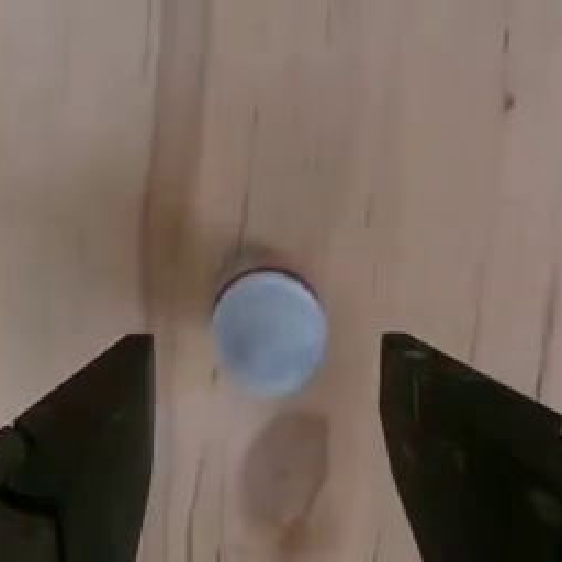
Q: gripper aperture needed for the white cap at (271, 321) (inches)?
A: From the image, the width of the white cap at (271, 321) is estimated at 0.7 inches.
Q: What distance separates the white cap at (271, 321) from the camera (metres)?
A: From where the picture was taken, the white cap at (271, 321) is about 0.106 metres away.
